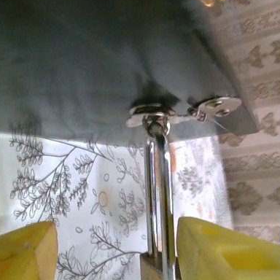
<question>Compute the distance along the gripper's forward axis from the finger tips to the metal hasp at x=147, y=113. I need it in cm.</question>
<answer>2.9 cm.</answer>
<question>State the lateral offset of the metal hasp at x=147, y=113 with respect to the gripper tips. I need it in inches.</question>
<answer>About 0.5 in right, I think.</answer>
